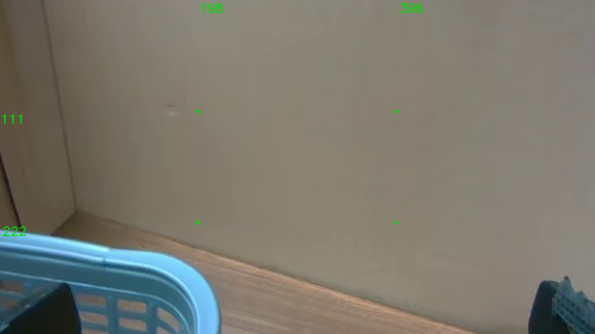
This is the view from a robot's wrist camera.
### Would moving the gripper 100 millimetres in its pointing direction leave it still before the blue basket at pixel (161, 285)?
Yep

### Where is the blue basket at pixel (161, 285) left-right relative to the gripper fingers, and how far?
116 millimetres left

